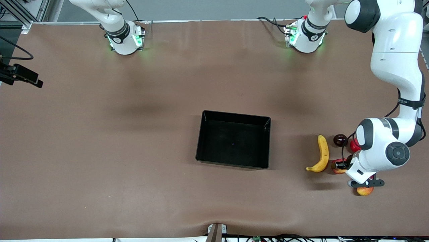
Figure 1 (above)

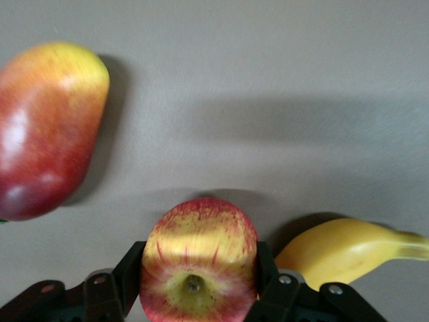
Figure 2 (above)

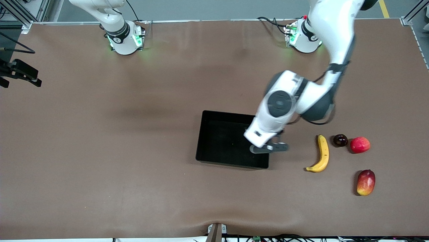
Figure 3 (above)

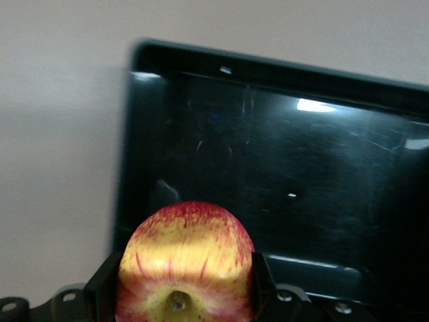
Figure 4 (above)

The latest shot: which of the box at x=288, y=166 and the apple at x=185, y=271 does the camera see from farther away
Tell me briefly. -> The box is the more distant one.
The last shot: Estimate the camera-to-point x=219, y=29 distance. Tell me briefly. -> About 29.4 cm.
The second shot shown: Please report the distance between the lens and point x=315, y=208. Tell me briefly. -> 18.9 cm or so.
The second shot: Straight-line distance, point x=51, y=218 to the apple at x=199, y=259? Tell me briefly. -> It's about 14.3 cm.
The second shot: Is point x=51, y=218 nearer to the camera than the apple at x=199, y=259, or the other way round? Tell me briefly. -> Pretty sure it's the apple at x=199, y=259.
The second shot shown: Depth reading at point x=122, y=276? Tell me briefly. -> 12.0 cm or so.
